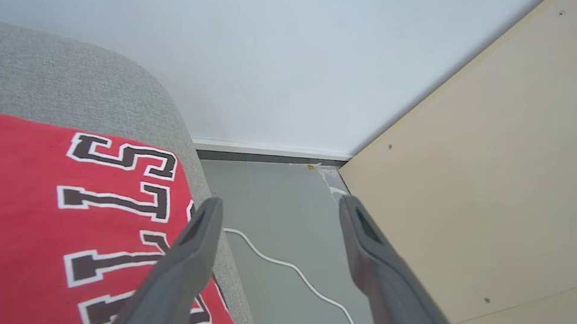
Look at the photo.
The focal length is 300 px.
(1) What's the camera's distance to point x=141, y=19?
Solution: 425 mm
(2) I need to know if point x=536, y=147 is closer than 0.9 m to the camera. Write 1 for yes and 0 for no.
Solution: 1
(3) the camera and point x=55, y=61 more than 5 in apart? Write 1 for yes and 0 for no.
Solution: 1
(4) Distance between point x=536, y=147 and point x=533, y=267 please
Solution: 229 mm
